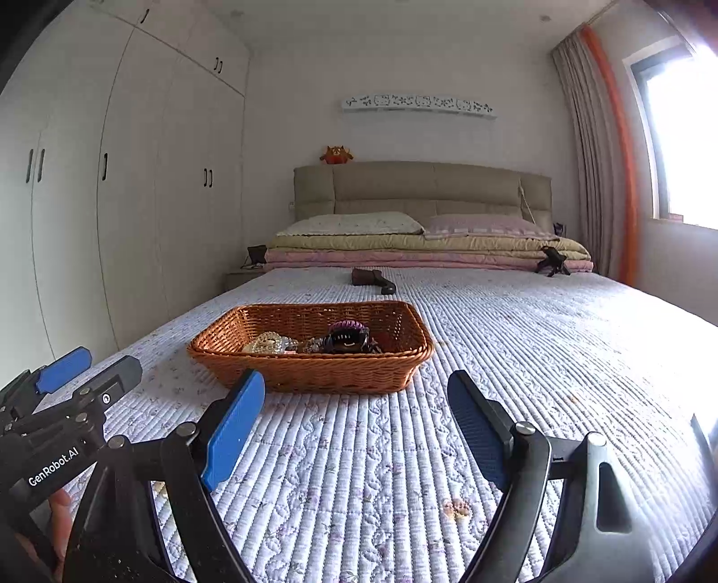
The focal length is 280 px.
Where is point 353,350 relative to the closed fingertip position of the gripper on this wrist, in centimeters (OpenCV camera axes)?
(-0.6, 2.5, 19.7)

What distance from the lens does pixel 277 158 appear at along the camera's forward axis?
1876 millimetres

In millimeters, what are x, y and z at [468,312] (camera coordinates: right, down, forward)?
(245, 31, 577)

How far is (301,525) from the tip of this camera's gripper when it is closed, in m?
0.129

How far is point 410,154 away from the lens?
176.8 centimetres

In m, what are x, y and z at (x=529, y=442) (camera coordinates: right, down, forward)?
(0.050, 0.042, 0.061)

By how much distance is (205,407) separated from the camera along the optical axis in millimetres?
267

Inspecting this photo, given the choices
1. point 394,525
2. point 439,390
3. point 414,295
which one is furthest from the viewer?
point 414,295

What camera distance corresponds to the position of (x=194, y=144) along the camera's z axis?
51.62 inches

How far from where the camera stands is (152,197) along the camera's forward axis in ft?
3.479

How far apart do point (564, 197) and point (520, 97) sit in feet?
2.995

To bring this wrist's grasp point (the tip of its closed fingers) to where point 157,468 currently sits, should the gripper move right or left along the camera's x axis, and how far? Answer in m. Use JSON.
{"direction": "left", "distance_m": 0.060}

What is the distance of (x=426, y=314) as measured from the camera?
1.871 ft

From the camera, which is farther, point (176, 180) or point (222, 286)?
point (222, 286)

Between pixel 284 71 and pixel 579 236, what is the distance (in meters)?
2.828

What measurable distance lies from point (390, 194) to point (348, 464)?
1730 mm

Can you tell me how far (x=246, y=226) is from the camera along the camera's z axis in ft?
6.665

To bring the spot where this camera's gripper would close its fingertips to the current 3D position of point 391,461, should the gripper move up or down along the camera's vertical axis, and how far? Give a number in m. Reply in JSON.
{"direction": "down", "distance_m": 0.102}

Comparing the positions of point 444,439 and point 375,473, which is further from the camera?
point 444,439

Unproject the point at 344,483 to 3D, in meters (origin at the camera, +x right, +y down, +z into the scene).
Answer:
(-0.010, 0.145, 0.181)

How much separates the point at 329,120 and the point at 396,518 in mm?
2214

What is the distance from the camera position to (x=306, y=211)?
179.6 centimetres

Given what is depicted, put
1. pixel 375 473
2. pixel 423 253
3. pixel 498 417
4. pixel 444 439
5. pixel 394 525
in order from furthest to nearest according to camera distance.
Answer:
pixel 423 253, pixel 444 439, pixel 375 473, pixel 394 525, pixel 498 417

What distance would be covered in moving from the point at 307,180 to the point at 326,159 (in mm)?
226

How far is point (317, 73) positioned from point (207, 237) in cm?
156.2

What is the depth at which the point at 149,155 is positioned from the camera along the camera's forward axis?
969 mm
